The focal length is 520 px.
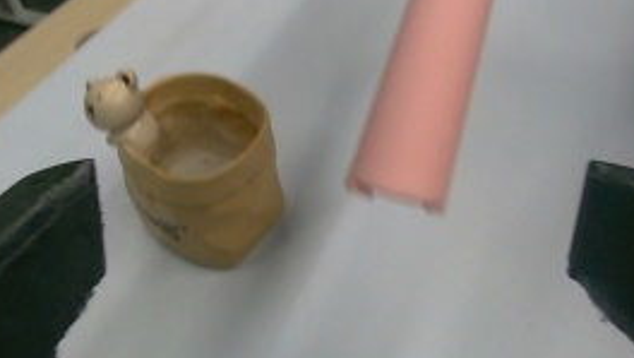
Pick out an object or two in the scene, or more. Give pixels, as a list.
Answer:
- tan cup (202, 174)

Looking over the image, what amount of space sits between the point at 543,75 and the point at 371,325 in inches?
8.92

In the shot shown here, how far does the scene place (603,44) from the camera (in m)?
0.391

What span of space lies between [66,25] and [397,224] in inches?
15.06

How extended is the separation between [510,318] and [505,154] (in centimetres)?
10.8

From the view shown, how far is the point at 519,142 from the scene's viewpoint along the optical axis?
0.333 metres

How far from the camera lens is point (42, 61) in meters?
0.446

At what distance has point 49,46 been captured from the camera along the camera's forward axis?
1.509 feet

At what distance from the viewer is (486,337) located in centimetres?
25.5

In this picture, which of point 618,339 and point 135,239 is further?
point 135,239

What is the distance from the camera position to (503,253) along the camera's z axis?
28.4cm

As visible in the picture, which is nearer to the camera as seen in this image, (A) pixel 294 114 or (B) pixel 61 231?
(B) pixel 61 231

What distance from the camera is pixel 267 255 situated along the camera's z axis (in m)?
0.287

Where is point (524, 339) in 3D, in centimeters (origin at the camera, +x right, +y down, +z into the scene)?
(9.7, 7.5, 25.4)

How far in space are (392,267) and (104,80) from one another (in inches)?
6.74

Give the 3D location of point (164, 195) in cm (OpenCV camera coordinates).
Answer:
(-6.9, 0.7, 23.5)

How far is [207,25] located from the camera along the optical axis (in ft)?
1.414

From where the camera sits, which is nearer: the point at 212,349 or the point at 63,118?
the point at 212,349
